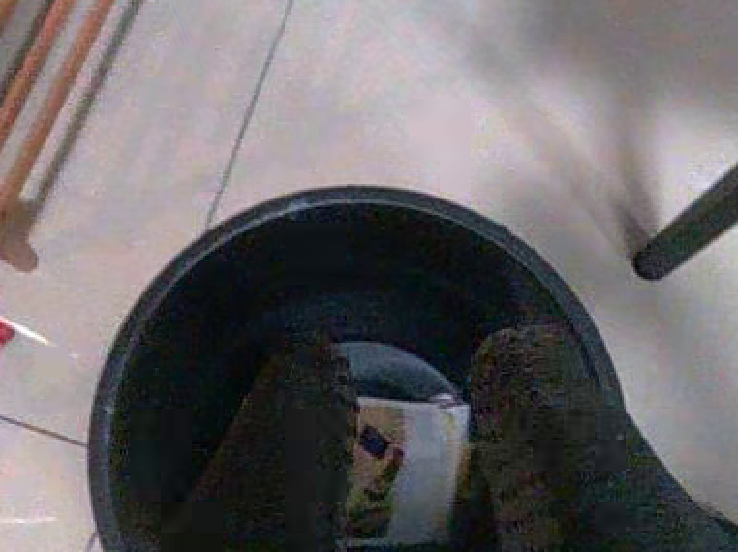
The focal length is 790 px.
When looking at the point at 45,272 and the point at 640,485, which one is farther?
the point at 45,272

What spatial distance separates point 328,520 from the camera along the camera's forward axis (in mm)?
70

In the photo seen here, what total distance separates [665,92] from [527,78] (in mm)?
115

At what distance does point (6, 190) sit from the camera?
56.1cm

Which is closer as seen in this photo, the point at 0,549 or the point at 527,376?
the point at 527,376

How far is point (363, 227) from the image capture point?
0.425 metres

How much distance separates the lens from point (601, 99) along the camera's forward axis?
26.18 inches

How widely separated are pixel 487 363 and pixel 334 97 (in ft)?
1.954

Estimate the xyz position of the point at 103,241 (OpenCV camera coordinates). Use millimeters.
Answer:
(-213, -28, 630)

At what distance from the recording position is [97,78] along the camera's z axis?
66.0 cm

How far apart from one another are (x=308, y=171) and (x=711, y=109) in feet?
1.112

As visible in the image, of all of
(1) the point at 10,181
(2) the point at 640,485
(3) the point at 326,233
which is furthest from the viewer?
(1) the point at 10,181

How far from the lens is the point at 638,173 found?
652 mm

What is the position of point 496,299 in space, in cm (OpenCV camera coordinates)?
(7.2, 1.3, 44.1)

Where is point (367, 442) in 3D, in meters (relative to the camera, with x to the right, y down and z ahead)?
(-0.001, 0.114, 0.532)

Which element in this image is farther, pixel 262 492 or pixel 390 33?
pixel 390 33

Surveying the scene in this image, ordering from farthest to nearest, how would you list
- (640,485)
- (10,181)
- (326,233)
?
(10,181)
(326,233)
(640,485)

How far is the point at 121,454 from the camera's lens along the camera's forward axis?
372mm

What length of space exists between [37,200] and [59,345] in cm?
12.3

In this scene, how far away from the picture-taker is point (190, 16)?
2.221ft

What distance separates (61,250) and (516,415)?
604mm

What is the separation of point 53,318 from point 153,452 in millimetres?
246

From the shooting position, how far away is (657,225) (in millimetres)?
640
